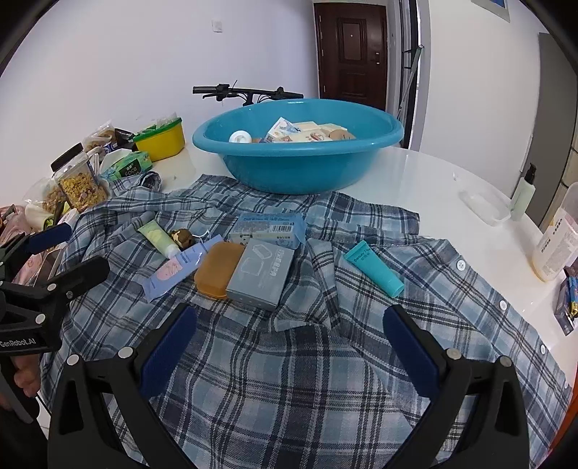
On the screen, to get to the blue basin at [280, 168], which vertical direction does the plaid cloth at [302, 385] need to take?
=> up
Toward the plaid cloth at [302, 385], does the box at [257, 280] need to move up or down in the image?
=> down
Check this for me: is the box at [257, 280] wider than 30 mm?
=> yes
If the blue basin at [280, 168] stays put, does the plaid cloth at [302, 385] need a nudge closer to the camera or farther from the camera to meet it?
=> farther
